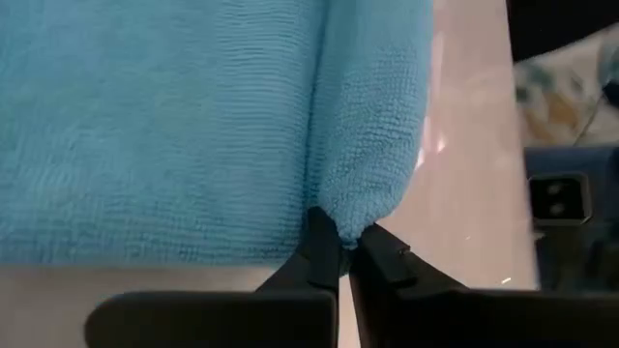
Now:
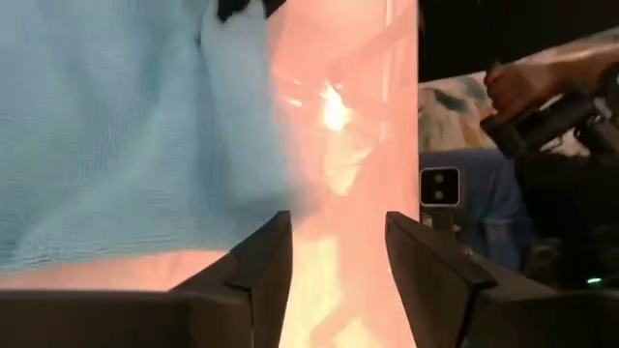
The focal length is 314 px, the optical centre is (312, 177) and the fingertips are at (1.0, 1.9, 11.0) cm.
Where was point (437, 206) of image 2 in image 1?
[554, 222]
